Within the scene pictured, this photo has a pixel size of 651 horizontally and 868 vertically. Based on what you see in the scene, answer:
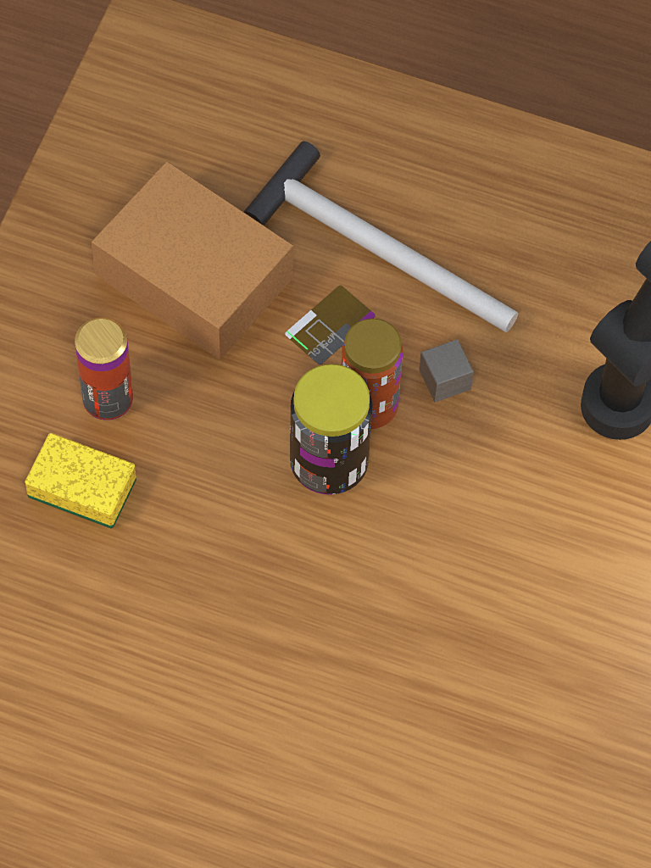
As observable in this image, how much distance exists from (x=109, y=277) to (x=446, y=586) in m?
0.497

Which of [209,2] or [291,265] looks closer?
[291,265]

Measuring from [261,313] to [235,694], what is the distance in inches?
17.14

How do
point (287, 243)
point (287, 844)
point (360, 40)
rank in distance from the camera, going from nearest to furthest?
1. point (287, 844)
2. point (287, 243)
3. point (360, 40)

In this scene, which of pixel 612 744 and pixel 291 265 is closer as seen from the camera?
pixel 612 744

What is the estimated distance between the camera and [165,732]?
2717 millimetres

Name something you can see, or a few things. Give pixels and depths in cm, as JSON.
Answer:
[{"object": "can", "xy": [104, 368], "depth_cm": 276.5}, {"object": "jar", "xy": [330, 429], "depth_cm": 270.9}]

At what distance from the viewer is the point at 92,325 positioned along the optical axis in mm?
2770

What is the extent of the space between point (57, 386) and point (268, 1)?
120.8 cm

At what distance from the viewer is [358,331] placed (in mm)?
2766

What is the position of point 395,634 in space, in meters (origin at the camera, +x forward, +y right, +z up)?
(2.768, 0.071, -0.202)

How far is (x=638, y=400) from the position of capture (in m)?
2.838

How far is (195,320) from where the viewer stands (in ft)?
9.410

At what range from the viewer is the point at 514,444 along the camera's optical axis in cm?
286.7

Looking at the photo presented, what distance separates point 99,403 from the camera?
2.833 meters

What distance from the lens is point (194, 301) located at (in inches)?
112.52

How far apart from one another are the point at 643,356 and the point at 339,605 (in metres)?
0.397

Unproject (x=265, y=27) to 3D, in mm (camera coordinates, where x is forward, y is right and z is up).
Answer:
(3914, -85, 580)
